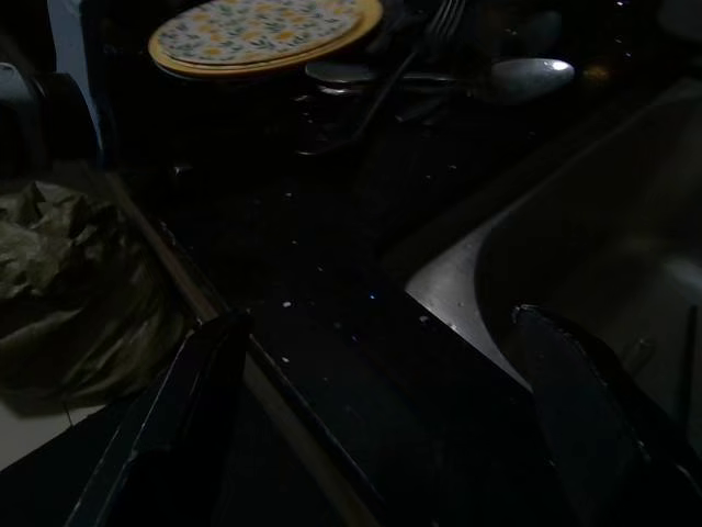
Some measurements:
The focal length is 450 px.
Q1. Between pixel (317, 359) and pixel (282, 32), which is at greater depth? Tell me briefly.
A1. My answer is pixel (282, 32).

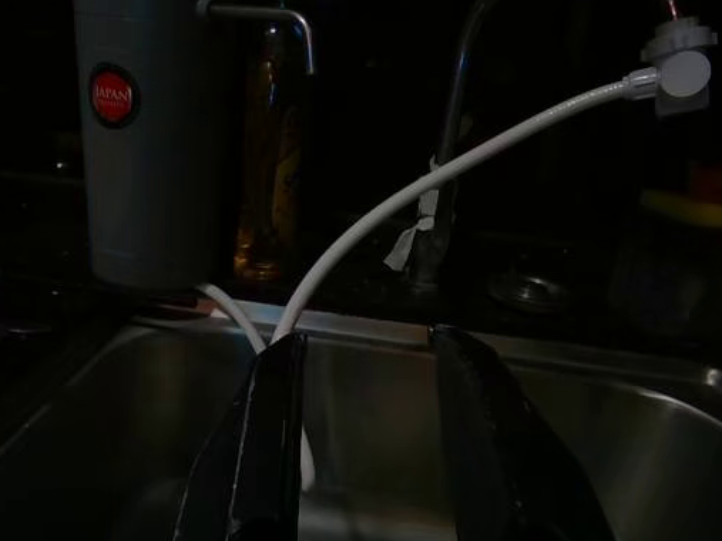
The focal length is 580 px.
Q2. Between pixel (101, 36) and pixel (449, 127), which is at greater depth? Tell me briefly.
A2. My answer is pixel (449, 127).

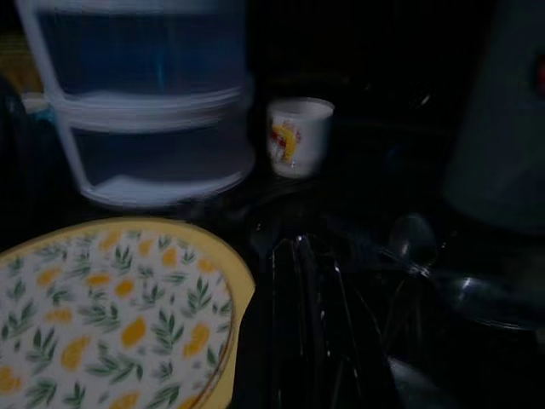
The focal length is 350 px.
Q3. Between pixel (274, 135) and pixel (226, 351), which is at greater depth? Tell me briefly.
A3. My answer is pixel (274, 135).

